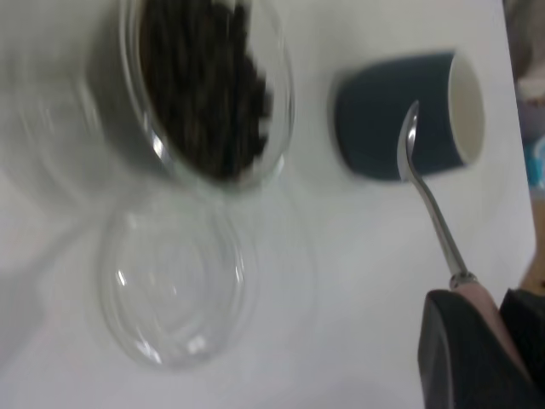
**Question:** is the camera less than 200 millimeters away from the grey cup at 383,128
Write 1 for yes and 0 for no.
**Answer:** 0

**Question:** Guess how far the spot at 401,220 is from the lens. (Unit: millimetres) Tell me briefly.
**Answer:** 496 millimeters, roughly.

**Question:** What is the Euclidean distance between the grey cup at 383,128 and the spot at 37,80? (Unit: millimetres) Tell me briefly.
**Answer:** About 233 millimeters.

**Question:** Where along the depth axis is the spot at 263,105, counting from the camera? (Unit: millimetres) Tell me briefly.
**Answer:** 221 millimeters or so.

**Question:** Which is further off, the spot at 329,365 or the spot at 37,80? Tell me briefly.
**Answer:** Looks like the spot at 329,365.

